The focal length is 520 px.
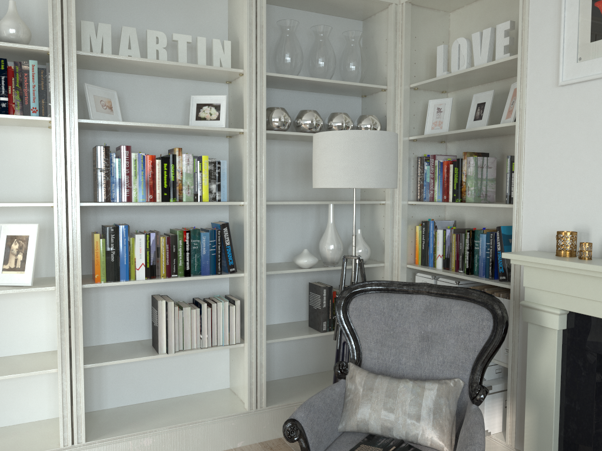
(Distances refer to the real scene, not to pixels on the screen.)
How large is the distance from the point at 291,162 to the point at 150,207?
3.12 ft

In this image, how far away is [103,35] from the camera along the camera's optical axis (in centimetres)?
267

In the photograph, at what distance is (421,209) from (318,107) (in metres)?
0.96

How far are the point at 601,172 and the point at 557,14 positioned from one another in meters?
0.74

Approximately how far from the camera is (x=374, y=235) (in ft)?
11.6

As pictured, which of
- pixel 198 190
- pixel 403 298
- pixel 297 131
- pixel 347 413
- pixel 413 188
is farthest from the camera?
pixel 413 188

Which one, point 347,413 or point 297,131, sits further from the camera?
point 297,131

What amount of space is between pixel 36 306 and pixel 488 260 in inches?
96.5

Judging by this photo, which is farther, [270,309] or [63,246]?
[270,309]

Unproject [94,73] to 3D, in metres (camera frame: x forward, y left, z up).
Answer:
(2.86, 1.13, 0.83)

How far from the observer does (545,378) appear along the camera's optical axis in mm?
2223

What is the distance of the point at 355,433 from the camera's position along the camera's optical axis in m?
2.22

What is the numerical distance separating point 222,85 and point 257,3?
54 cm

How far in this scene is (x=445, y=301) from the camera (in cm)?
235

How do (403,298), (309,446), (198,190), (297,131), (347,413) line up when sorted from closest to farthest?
(309,446)
(347,413)
(403,298)
(198,190)
(297,131)

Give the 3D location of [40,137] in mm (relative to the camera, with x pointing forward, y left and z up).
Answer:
(2761, 1378, 469)

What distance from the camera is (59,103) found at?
2.45 meters

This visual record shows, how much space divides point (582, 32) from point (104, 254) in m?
2.43

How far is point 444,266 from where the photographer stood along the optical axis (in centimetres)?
315

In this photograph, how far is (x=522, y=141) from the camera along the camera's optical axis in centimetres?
247

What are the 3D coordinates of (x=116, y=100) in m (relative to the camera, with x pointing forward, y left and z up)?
(2.77, 0.98, 0.66)

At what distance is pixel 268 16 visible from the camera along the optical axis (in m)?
3.29

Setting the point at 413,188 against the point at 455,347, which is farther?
the point at 413,188
